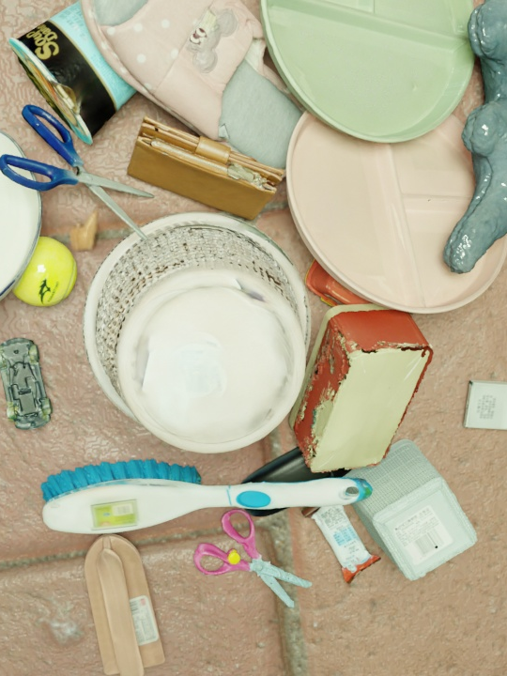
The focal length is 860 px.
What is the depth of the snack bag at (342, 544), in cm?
89.4
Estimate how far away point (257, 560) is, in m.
0.89
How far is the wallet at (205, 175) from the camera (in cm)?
78.0
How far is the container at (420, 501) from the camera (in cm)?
84.9
